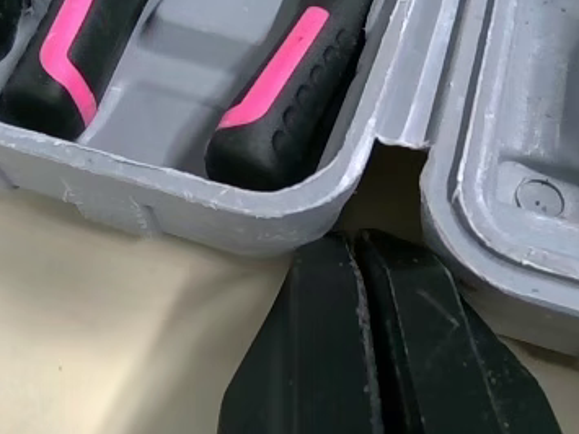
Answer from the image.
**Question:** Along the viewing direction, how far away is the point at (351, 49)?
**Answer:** 9.9 centimeters

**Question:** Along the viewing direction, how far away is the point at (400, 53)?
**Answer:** 9.5 centimeters

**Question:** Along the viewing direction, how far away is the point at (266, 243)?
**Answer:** 8.7 centimeters

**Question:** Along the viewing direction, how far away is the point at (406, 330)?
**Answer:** 6.7 centimeters

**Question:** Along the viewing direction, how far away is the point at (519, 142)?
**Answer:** 10.3 centimeters

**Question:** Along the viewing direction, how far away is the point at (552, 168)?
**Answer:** 10.3 centimeters

